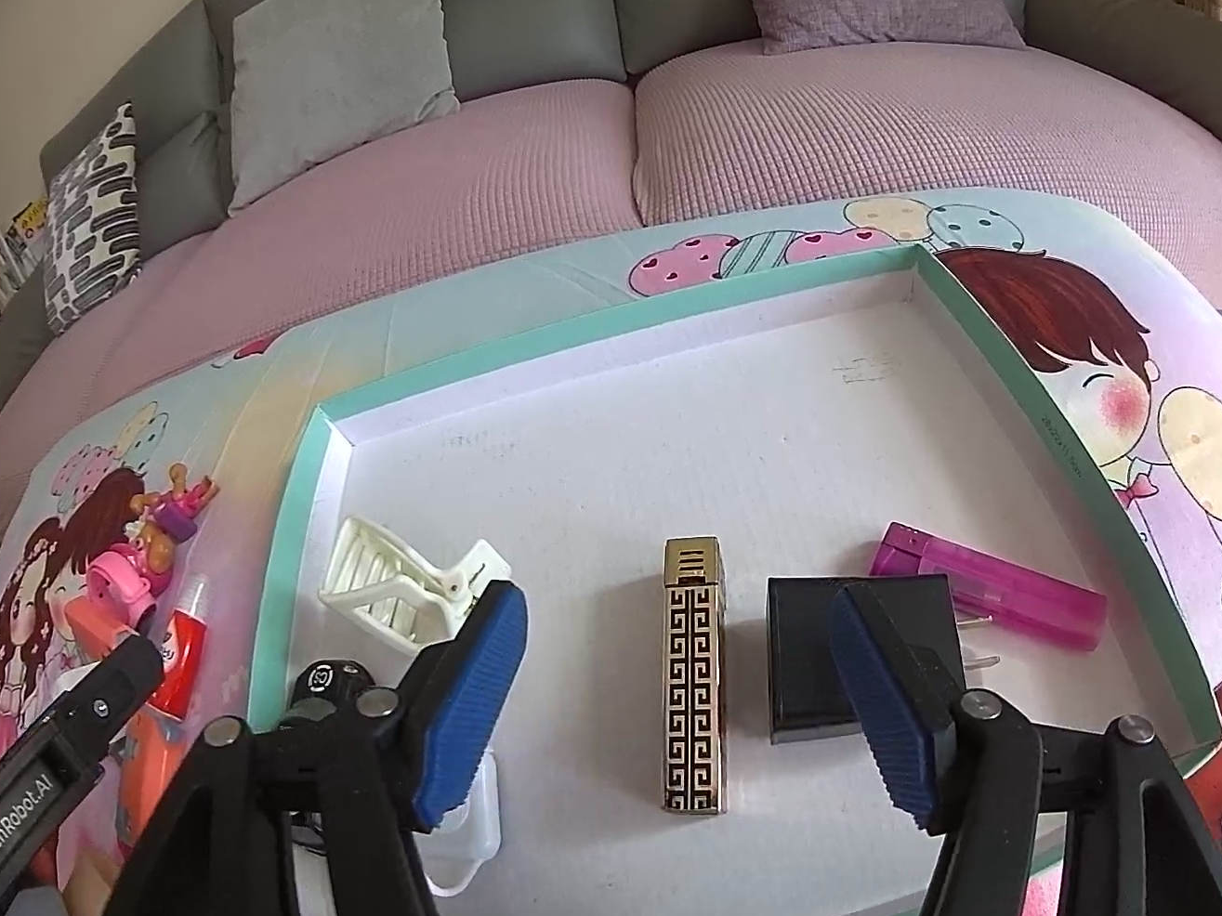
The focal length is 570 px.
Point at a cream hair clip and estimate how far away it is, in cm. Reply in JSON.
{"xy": [403, 588], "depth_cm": 14.3}
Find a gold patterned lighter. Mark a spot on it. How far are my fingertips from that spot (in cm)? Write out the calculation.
Where the fingertips would meet: at (677, 597), depth ~ 12.9 cm
Gold patterned lighter: at (693, 676), depth ~ 14.1 cm
Ahead = object depth - fingertip depth = 14.1 - 12.9 = 1.2 cm
Right of the fingertips ~ 0.4 cm
Down from the fingertips ~ 2.5 cm
Straight-line distance = sqrt(ahead**2 + right**2 + down**2) = sqrt(1.2**2 + 0.4**2 + 2.5**2) = 2.8 cm
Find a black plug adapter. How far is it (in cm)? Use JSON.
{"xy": [812, 667], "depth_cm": 12.9}
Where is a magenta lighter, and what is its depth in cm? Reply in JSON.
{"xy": [998, 597], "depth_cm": 14.7}
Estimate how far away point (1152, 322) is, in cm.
20.6
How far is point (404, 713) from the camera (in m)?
0.072
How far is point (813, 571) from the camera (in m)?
0.175
